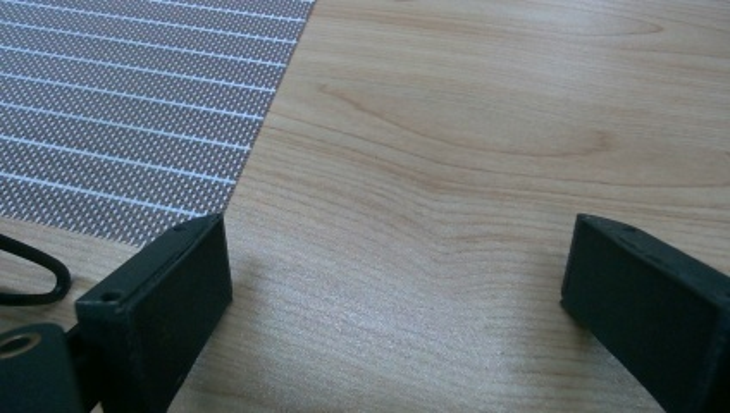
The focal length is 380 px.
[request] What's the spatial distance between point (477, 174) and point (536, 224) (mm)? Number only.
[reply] 22
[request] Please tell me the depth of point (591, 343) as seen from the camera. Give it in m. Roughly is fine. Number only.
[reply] 0.09
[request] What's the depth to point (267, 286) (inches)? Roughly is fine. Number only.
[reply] 4
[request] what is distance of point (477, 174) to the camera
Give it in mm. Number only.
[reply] 116
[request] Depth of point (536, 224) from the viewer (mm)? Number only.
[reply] 108
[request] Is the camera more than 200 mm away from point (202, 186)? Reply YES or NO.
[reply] NO
